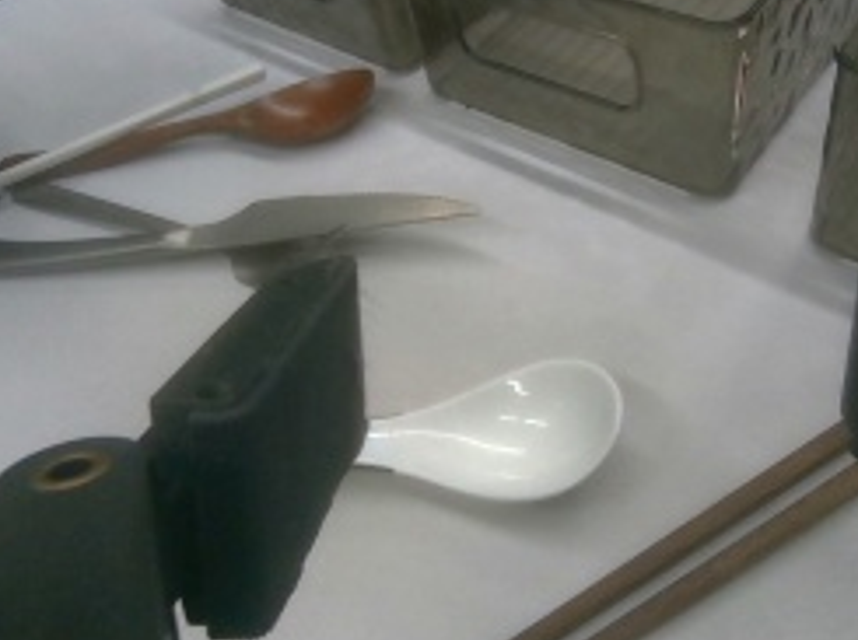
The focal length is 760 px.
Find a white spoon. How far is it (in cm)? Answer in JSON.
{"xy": [513, 438], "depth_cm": 23.2}
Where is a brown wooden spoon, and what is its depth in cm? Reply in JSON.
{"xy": [309, 110], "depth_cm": 32.8}
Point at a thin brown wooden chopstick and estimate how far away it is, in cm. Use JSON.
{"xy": [828, 445], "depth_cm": 21.4}
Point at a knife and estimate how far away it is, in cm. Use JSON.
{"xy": [302, 218], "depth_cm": 28.9}
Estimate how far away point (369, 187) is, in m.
0.316
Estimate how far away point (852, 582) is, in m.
0.193
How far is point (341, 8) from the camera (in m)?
0.353
